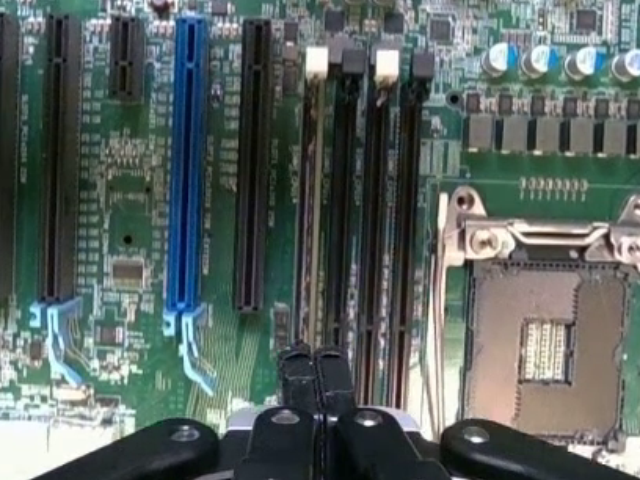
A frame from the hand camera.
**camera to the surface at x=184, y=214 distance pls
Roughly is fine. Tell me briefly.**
Roughly 19 cm from the viewpoint.

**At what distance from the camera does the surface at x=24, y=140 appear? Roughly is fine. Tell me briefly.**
About 19 cm from the camera.

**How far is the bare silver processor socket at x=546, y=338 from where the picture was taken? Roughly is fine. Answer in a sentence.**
It's roughly 21 cm from the lens.

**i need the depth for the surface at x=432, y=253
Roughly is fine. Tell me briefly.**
Roughly 20 cm.

